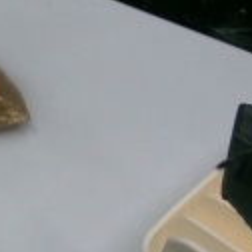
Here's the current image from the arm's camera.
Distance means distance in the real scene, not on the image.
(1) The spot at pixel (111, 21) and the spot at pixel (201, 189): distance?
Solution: 36.1 centimetres
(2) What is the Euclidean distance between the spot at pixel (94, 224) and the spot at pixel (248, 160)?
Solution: 22.4 centimetres
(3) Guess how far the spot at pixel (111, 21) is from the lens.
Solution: 58.9 centimetres
